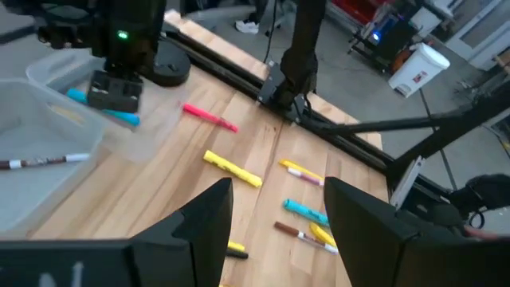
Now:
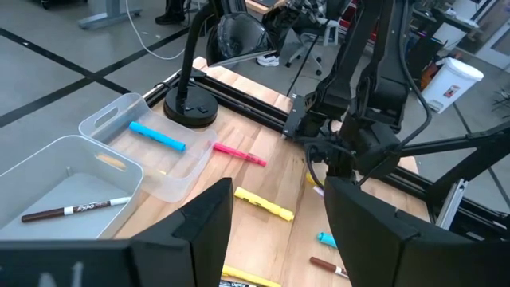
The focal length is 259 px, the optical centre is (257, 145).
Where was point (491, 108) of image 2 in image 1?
[451, 96]
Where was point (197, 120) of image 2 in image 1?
[167, 78]
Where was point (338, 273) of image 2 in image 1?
[300, 237]
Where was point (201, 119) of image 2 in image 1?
[171, 78]
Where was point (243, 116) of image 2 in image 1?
[217, 79]
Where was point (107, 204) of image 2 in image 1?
[63, 160]
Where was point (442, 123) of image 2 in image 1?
[408, 107]
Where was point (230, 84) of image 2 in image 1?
[205, 43]
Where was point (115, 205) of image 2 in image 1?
[71, 161]
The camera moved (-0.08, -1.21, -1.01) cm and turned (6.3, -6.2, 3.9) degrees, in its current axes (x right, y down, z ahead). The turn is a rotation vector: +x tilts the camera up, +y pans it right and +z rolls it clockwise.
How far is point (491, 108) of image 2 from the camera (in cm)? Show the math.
Same point in image 1: (451, 96)
Lens distortion: small
Corrected for the turn = (451, 96) rotated by (-6.3, 6.2, -3.9) degrees = (491, 107)
Disparity in y = 107 - 108 = -1 px, too small to triangulate
Depth by eye ≈ 425.4 cm
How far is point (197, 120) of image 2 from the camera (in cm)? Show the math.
Same point in image 1: (167, 78)
Lens distortion: small
Corrected for the turn = (167, 78) rotated by (-6.3, 6.2, -3.9) degrees = (196, 114)
Disparity in y = 114 - 120 = -6 px, too small to triangulate
Depth by eye ≈ 58.2 cm
